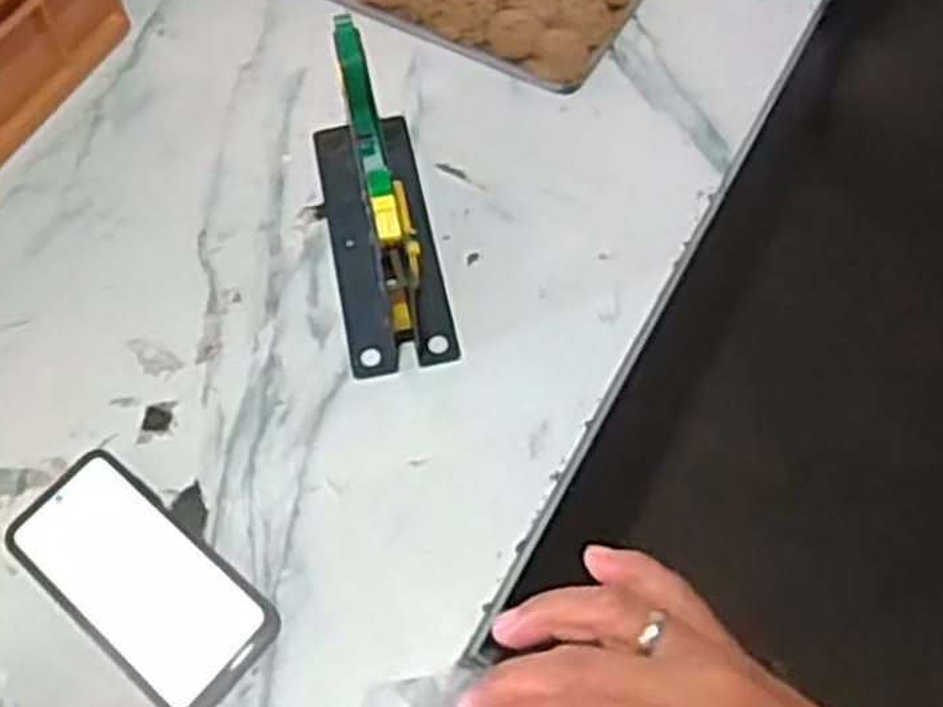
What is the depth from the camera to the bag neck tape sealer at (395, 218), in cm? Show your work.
Edge pixels: (333, 21), (400, 365)
Real size parallel to the image plane ≈ 23.4 cm
Size in pixels = √((400 − 333)² + (365 − 21)²) = 350 px
Focal length ≈ 1060 px
Distance = focal length × real size ÷ size in pixels = 1060 × 23.4 ÷ 350 = 70.9 cm
